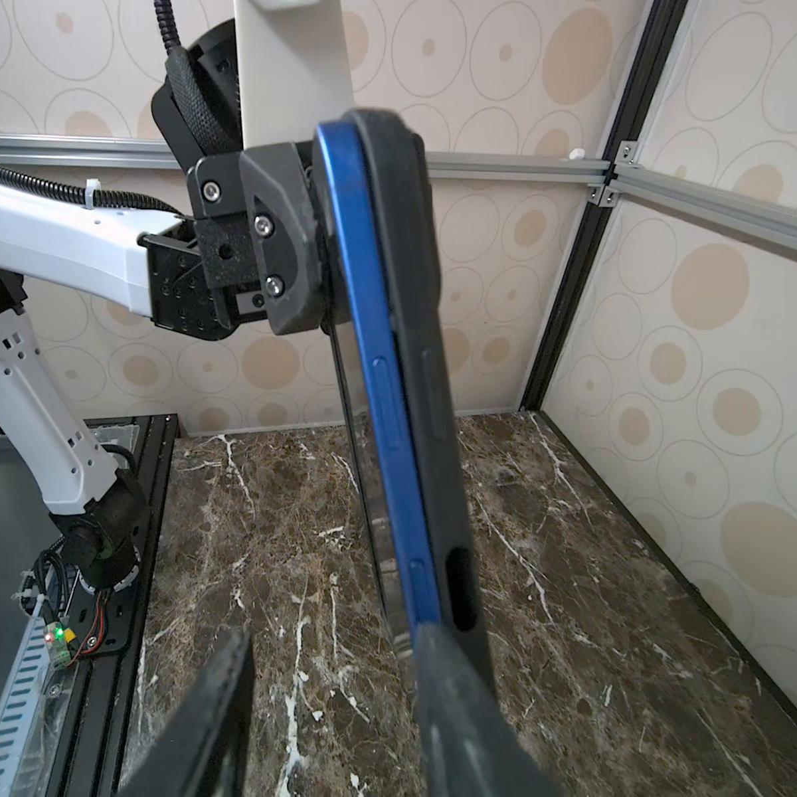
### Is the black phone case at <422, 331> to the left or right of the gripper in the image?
right

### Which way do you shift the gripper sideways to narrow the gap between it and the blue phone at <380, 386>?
right

